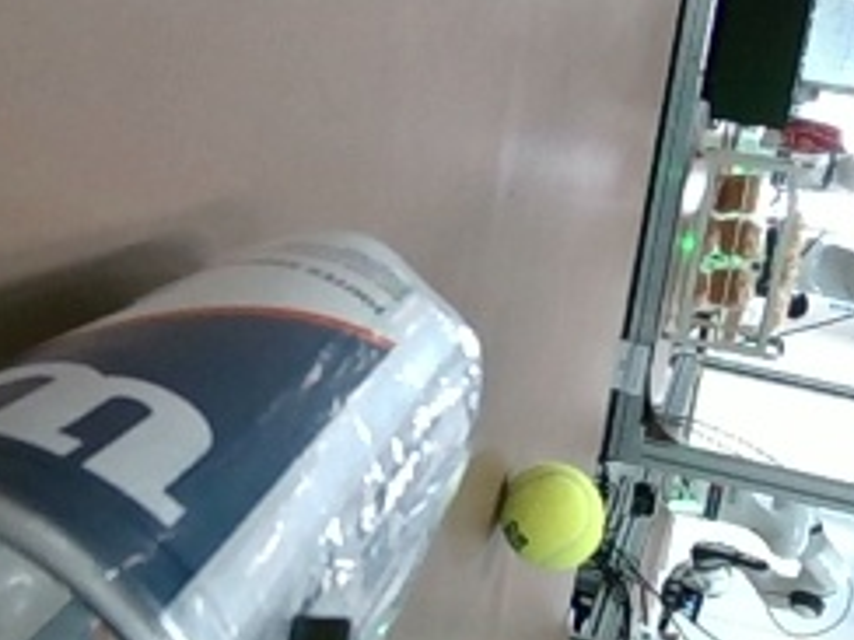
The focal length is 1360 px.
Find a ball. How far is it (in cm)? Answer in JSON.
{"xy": [551, 505], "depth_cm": 85.5}
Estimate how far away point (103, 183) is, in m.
0.265
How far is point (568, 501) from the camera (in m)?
0.855
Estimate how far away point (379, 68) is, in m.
0.430
